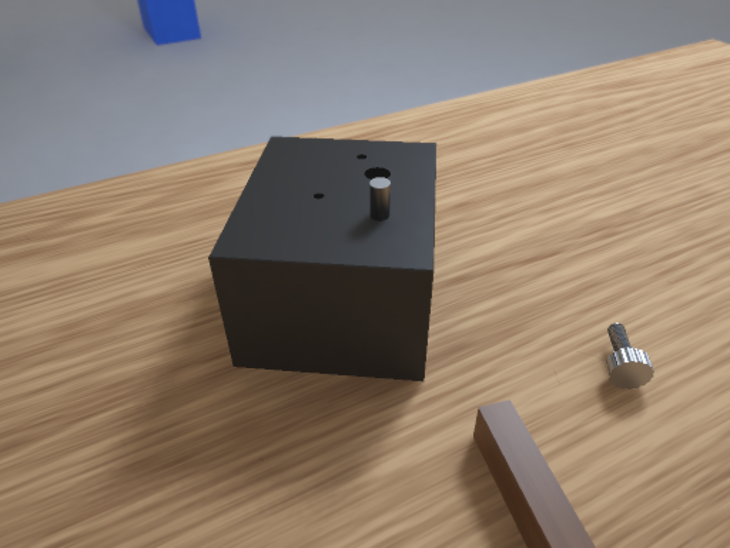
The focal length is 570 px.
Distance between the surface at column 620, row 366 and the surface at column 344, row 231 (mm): 136
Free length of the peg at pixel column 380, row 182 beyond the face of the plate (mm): 17
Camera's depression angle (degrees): 40
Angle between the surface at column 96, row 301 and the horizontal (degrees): 0
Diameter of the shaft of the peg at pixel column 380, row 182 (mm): 9
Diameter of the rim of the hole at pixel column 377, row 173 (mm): 13
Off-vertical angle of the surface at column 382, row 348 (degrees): 0
